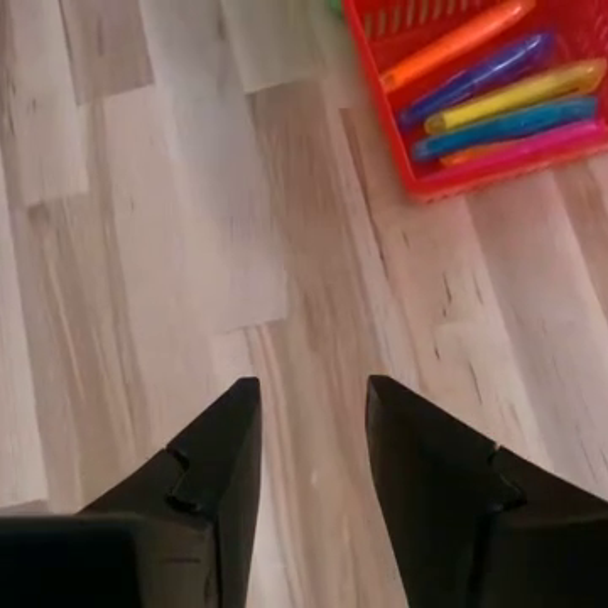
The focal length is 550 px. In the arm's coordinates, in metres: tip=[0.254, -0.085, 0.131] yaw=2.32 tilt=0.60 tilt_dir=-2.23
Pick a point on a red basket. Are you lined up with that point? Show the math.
Red basket: at (510, 85)
Going straight down, the gripper lands at: (327, 422)
Offset right in the image: about 0.091 m
Offset up in the image: about 0.158 m
Image right, in the arm's axes = (cos(yaw), sin(yaw)) = (cos(2.32), sin(2.32)) = (-0.681, 0.732)
Image up, in the arm's axes = (-sin(yaw), cos(yaw)) = (-0.732, -0.681)
Move = offset right * image right + offset up * image up = 0.091 * (-0.681, 0.732) + 0.158 * (-0.732, -0.681) = (-0.178, -0.041) m
New position = tip + move = (0.254, -0.085) + (-0.178, -0.041) = (0.076, -0.126) m
Distance to move = sqrt((-0.178)^2 + (-0.041)^2) = 0.183 m
Lined up (within 0.02 m)? 0.183 >= 0.02, so no
